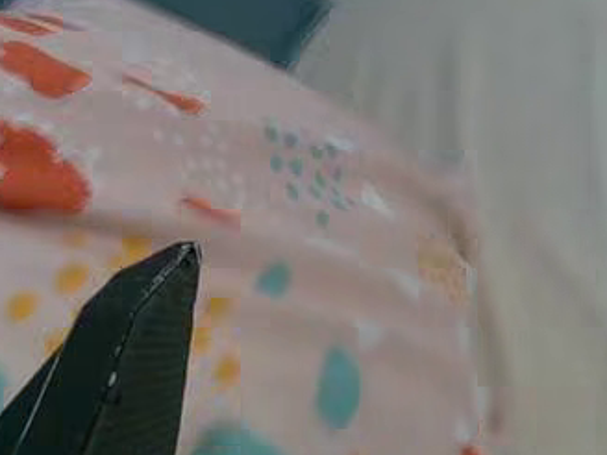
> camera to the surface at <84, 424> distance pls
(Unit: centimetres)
Close to 7.5 cm.
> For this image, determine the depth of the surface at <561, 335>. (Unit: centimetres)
52.0 cm, roughly.
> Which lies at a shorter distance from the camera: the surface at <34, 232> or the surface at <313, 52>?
The surface at <34, 232> is nearer the lens.
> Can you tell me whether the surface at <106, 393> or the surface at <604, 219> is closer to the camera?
Pretty sure it's the surface at <106, 393>.
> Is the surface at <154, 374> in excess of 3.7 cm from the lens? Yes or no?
yes
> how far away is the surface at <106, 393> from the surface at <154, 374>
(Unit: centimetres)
Around 1.4 cm, point to point.
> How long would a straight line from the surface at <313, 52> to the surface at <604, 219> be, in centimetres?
Roughly 49.4 cm.
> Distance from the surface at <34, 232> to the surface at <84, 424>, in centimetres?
16.4 cm
